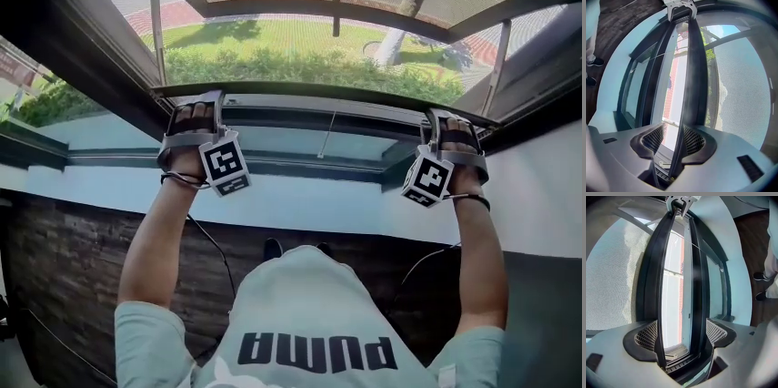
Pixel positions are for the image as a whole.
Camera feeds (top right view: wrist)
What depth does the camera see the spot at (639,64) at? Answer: 66.5 centimeters.
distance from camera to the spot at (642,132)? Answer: 5.8 centimeters.
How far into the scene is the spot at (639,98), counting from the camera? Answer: 16.8 centimeters.
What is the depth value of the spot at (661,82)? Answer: 18.7 centimeters.
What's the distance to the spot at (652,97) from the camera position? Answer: 16.3 centimeters.
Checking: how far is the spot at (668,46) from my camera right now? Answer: 20.0 centimeters.
